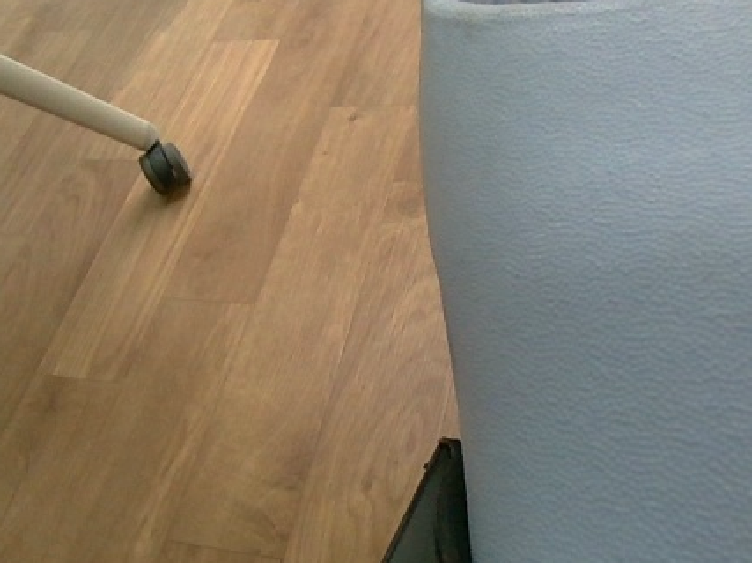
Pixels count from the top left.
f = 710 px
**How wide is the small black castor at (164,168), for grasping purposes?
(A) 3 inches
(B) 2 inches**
(B) 2 inches

